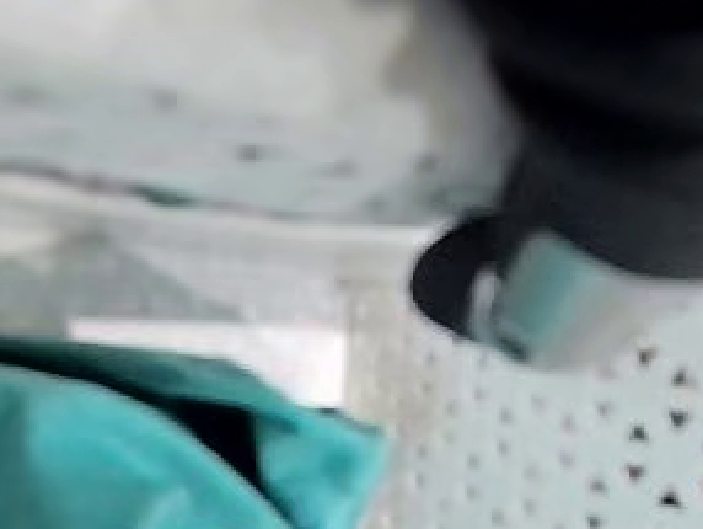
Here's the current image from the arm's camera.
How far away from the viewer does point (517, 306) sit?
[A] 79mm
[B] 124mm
A
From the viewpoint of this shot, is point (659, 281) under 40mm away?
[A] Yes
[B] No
B
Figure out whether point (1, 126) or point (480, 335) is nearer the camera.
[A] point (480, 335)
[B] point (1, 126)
B
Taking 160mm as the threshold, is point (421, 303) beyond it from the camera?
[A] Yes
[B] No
B
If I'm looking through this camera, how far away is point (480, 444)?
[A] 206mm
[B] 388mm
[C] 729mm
A
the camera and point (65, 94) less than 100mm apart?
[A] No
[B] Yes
B
